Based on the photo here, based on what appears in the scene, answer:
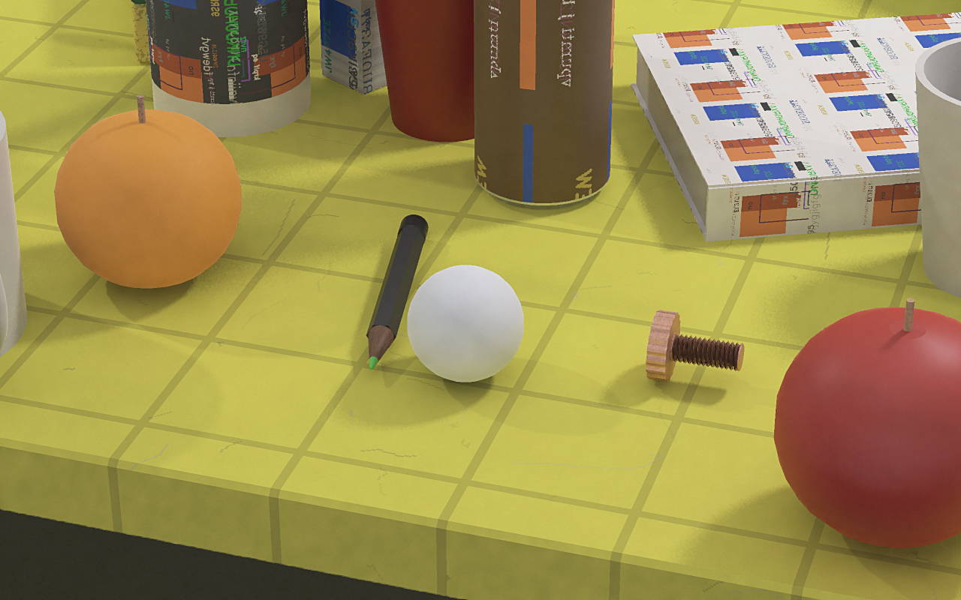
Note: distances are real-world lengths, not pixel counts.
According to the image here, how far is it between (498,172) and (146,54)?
0.649 ft

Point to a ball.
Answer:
(465, 323)

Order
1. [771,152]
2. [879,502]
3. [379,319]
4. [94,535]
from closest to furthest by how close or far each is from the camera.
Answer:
[879,502] → [379,319] → [771,152] → [94,535]

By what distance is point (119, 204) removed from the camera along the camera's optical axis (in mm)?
863

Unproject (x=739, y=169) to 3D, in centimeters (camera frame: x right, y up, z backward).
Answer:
(9.7, 4.9, -93.0)

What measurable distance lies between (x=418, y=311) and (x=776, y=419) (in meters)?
0.137

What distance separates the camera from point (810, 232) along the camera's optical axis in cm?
93.5

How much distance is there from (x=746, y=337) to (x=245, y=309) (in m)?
0.179

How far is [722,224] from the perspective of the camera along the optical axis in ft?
3.043

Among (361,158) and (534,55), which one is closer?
(534,55)

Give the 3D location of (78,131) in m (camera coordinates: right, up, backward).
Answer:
(-0.164, 0.069, -1.011)

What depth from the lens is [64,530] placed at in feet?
5.996

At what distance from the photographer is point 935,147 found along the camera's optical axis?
0.868 meters

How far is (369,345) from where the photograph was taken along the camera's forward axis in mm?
855

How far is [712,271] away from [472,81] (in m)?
0.140

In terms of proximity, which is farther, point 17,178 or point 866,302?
point 17,178

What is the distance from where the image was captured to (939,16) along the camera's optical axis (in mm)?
1050

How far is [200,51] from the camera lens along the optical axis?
0.988 metres
